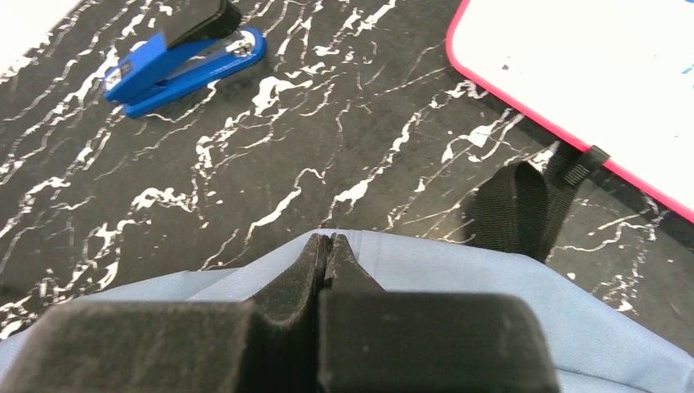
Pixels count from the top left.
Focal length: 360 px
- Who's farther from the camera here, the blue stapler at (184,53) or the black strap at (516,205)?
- the blue stapler
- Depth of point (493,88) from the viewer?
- approximately 263 millimetres
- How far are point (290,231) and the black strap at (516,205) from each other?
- approximately 171 millimetres
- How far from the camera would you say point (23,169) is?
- approximately 360 millimetres
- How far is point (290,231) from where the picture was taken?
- approximately 293 millimetres
